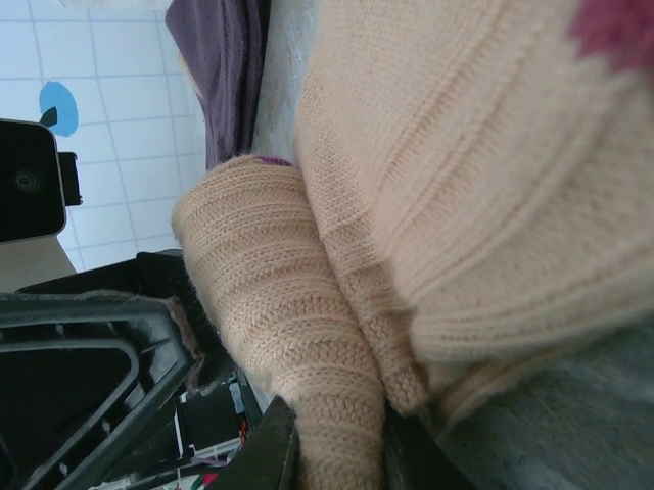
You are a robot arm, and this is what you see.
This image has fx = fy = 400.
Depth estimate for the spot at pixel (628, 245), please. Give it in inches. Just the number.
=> 1.6
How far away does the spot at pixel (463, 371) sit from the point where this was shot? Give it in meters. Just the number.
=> 0.069
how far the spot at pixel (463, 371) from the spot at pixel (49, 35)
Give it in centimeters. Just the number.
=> 76.9
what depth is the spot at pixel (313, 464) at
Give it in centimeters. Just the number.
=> 6.6
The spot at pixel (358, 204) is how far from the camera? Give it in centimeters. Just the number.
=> 8.7
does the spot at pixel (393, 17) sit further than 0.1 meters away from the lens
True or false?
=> false
